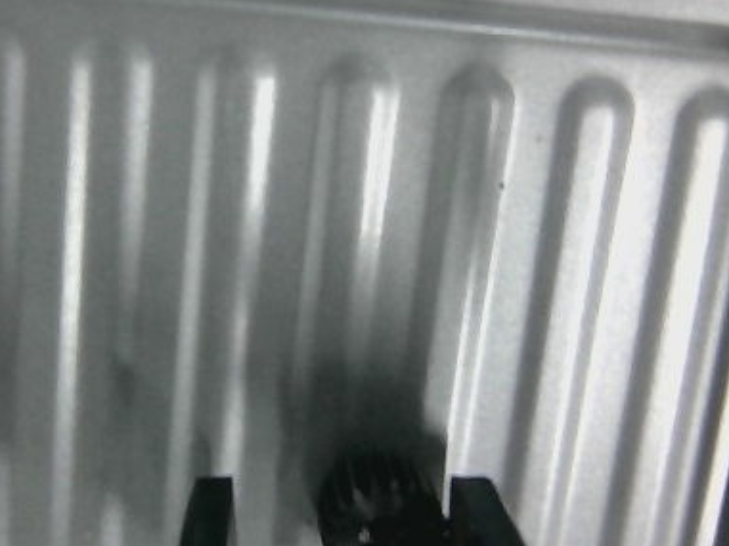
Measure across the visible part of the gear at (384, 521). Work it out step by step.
Real size ~ 2.0 cm
Edges: (322, 537), (441, 507)
Size in the image = sqrt((441 - 322)**2 + (537 - 507)**2) = 123 px
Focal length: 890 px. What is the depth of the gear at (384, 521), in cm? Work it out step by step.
Distance = focal length * real size / size in the image = 890 * 2.0 / 123 = 14.5 cm
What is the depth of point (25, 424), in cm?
15.5
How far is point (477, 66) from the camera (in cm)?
14.7
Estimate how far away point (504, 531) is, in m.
0.14
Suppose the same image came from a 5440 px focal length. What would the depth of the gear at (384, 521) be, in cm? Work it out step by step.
Distance = focal length * real size / size in the image = 5440 * 2.0 / 123 = 88.5 cm
